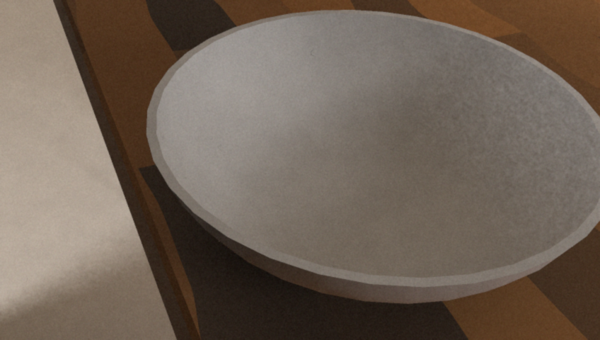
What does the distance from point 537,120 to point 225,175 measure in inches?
4.48

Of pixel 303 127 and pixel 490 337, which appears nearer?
pixel 490 337

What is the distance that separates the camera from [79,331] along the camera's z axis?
1209mm

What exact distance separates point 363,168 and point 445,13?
15.2 centimetres

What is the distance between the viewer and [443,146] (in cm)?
26.9

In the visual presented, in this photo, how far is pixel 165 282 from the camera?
229mm

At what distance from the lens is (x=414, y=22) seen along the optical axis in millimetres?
279

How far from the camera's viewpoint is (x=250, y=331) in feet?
0.667

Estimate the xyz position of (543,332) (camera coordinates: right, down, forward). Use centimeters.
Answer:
(7.3, 4.9, 20.9)

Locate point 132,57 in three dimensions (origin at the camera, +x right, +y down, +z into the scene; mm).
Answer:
(-77, -52, 321)

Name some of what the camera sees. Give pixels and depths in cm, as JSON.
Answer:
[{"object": "bowl", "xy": [378, 154], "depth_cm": 26.7}]

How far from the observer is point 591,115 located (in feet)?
0.759

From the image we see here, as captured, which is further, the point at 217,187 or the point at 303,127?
the point at 303,127

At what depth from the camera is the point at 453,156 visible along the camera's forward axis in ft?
0.871

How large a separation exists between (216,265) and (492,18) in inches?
8.94

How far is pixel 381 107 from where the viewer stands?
28.1cm

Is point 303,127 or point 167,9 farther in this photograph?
point 167,9

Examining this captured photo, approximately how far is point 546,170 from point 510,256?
0.140 feet
